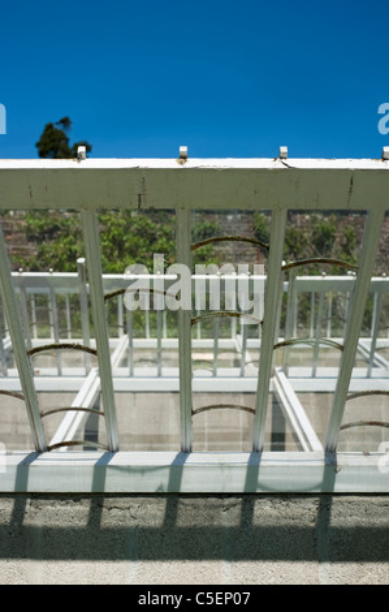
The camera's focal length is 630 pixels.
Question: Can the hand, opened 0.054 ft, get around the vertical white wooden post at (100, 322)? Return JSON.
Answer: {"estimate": false}

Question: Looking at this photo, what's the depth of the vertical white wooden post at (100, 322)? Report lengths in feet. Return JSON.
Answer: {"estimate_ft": 7.7}

